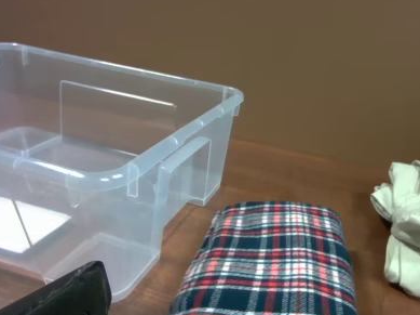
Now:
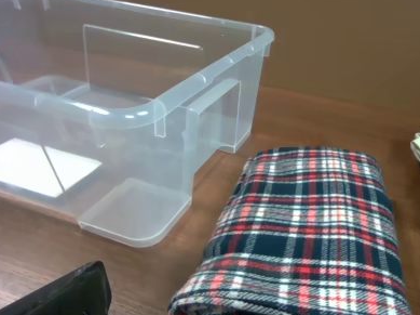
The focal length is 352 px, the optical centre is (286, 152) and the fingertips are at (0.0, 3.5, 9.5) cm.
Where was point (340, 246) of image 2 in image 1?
[299, 299]
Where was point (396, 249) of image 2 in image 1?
[353, 300]
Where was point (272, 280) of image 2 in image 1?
out of view
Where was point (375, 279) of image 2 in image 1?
out of view
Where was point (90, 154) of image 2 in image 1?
[59, 208]
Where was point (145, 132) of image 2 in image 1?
[118, 192]
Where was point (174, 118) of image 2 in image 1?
[146, 175]
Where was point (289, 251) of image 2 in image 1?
[252, 305]
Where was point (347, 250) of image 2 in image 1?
[306, 303]
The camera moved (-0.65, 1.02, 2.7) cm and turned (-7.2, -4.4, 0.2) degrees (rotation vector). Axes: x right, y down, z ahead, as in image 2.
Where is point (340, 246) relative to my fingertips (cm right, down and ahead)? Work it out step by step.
Same point in image 1: (299, 299)
Lens distortion: small
Without the rotation = (299, 299) rotated by (7.2, 4.4, -0.2) degrees = (326, 250)
Disparity in x = 326 - 340 = -14 px
Pixels from centre = 326 - 286 = 40 px
Depth = (focal length · move right - pixels from centre · move ahead) / disparity = (352 · (-0.65) - 40 · 2.7) / (-14) = (-228.8 - 108) / (-14) = -336.8 / (-14) = 24.1 cm
Right of the camera = (x - centre x) · depth / focal length = (340 - 286) · 24.1 / 352 = 3.7 cm
Down from the camera = (y - centre y) · depth / focal length = (246 - 152) · 24.1 / 352 = 6.4 cm
Offset = (right, down, depth) - fingertips = (3.7, 6.4, 24.1) - (0.0, 3.5, 9.5) = (3.7, 2.9, 14.6) cm
If I closed now, would that point be between the fingertips? no
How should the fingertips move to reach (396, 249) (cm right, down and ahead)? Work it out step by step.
Same point in image 1: (353, 300)
Lens distortion: small
Without the rotation = (353, 300) rotated by (7.2, 4.4, -0.2) degrees = (378, 252)
Disparity in x = 378 - 396 = -18 px
Pixels from centre = 378 - 286 = 92 px
Depth = (focal length · move right - pixels from centre · move ahead) / disparity = (352 · (-0.65) - 92 · 2.7) / (-18) = (-228.8 - 248.4) / (-18) = -477.2 / (-18) = 26.5 cm
Right of the camera = (x - centre x) · depth / focal length = (396 - 286) · 26.5 / 352 = 8.3 cm
Down from the camera = (y - centre y) · depth / focal length = (249 - 152) · 26.5 / 352 = 7.3 cm
Offset = (right, down, depth) - fingertips = (8.3, 7.3, 26.5) - (0.0, 3.5, 9.5) = (8.3, 3.8, 17.0) cm
If I closed now, would that point be between the fingertips? no
